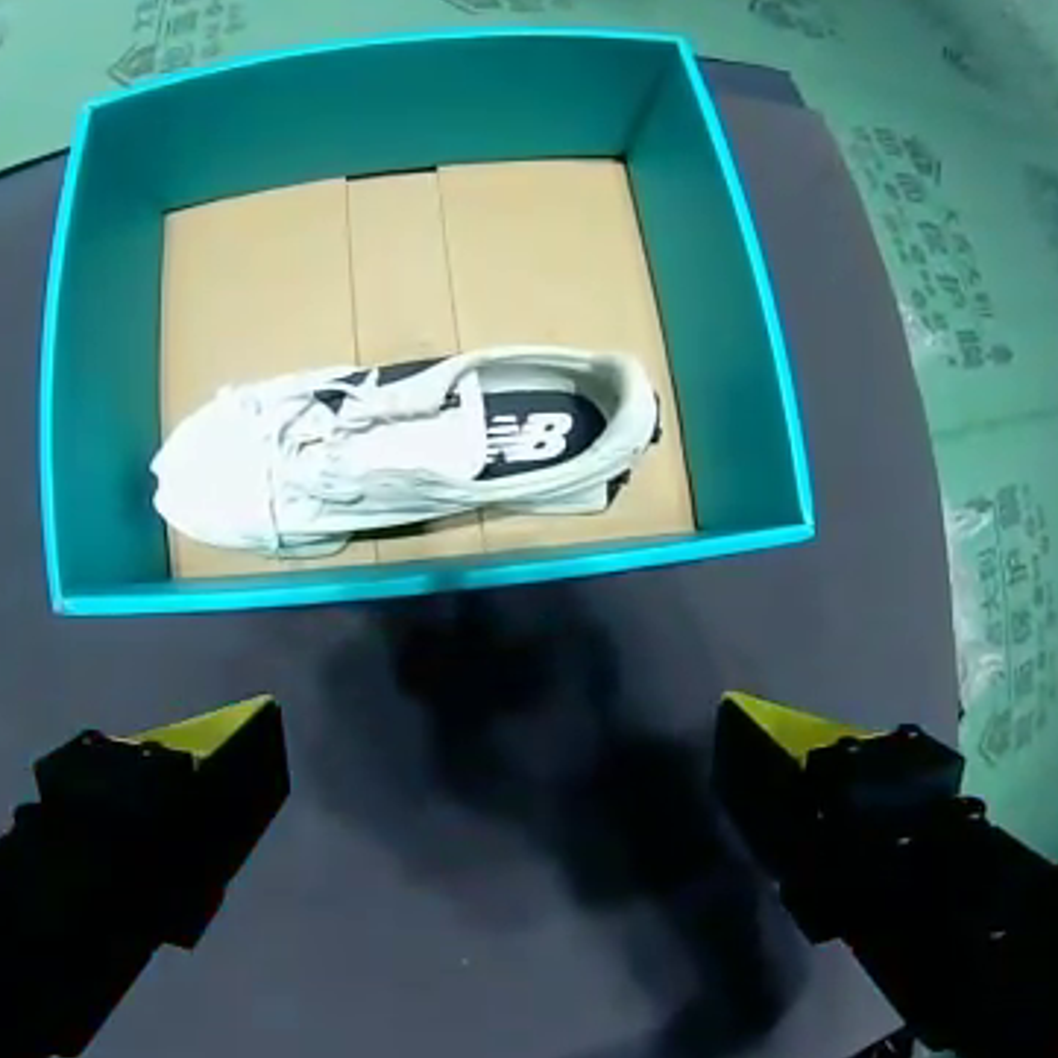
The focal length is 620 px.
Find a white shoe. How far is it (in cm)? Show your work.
Pixel: (397, 452)
Endpoints: (393, 374), (416, 522)
Span in the image = √((416 - 393)² + (522 - 374)²) = 150 px
Physical span ≈ 7.4 cm
Depth = focal length × physical span / span in the image = 620 × 7.4 / 150 = 30.6 cm
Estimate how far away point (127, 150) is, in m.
0.306
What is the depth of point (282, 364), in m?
0.390
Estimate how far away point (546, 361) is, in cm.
32.5
